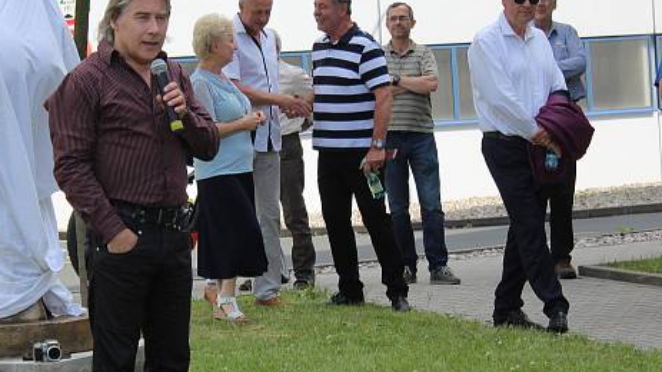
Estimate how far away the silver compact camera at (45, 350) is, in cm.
865.6
